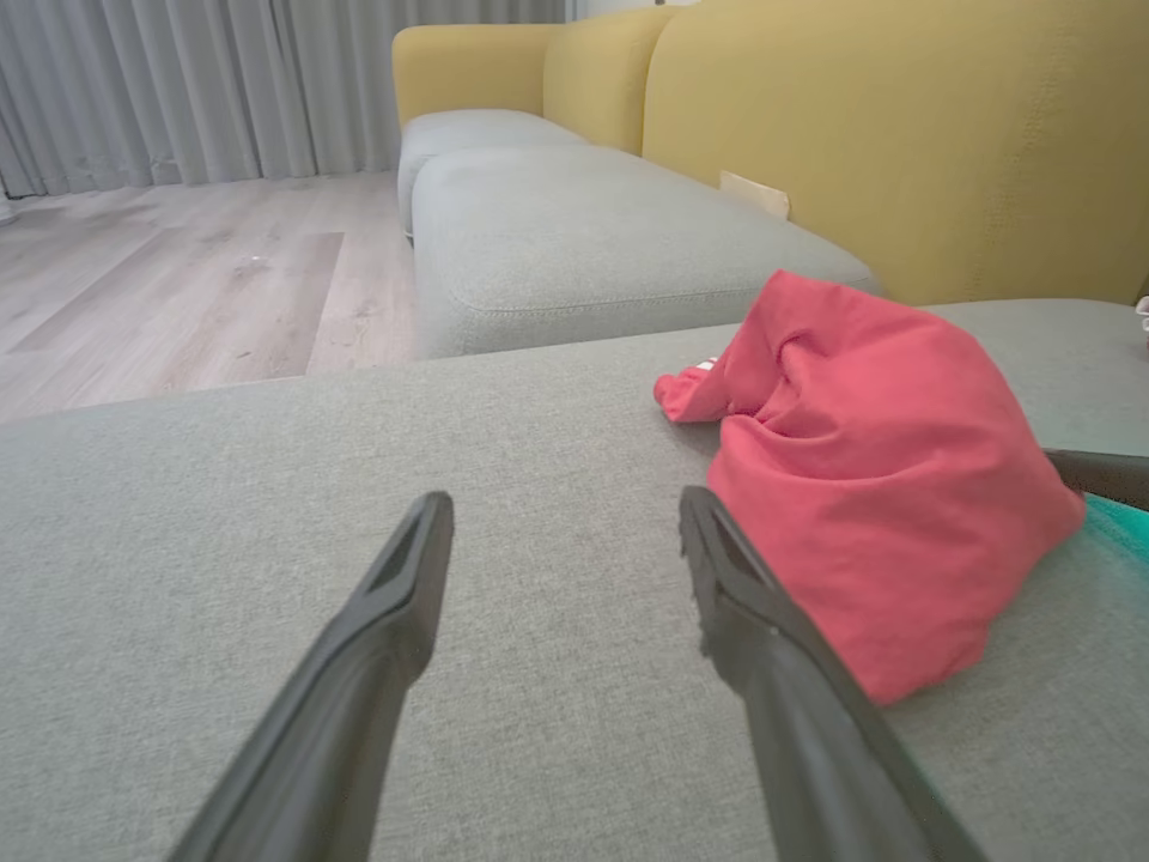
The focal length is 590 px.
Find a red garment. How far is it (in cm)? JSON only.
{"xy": [883, 480], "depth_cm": 18.9}
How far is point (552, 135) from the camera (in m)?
1.790
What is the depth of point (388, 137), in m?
3.314
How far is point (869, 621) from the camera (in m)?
0.182
